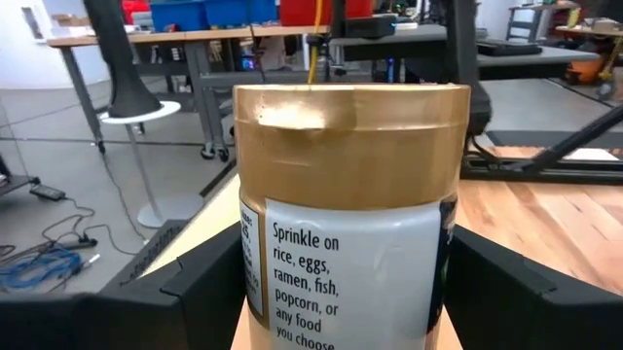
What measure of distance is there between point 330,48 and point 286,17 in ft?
3.929

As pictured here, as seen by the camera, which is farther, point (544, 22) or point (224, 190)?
point (544, 22)

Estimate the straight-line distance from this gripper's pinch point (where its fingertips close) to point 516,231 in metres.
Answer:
0.476

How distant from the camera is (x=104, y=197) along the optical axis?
2192 millimetres

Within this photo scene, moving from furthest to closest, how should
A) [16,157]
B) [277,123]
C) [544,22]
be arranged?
[544,22] > [16,157] > [277,123]

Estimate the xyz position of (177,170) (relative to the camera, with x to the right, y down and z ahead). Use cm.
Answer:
(-110.9, -6.5, 255.7)

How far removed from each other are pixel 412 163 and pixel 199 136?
3369 mm

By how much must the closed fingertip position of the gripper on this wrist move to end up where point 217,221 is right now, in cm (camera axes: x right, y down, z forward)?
(-9.8, 2.0, 17.6)

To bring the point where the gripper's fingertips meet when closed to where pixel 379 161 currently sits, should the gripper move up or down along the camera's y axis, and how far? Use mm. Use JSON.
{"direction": "up", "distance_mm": 22}

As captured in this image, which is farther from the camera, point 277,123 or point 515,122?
point 515,122

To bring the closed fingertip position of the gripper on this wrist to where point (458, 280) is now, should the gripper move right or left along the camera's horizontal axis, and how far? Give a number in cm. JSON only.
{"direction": "right", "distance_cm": 2.9}

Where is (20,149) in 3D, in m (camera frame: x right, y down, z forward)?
(-2.937, -0.295, 3.127)

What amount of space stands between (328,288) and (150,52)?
146.85 inches

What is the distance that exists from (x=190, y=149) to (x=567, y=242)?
2.969 meters

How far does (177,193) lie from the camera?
220.8 cm

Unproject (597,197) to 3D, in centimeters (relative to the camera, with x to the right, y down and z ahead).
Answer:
(49.4, 3.4, 54.4)

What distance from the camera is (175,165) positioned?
2.638 m

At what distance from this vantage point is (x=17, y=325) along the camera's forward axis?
36 millimetres

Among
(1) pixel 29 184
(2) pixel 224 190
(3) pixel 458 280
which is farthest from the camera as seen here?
(1) pixel 29 184

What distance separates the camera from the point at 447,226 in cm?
7.3

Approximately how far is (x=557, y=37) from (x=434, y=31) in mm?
5102

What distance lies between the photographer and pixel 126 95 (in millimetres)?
1590

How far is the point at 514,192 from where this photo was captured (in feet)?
1.882

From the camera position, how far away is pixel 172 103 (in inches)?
71.35

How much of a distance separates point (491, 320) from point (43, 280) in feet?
6.616

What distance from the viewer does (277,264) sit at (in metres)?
0.070

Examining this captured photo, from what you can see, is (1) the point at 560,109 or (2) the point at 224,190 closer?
(2) the point at 224,190
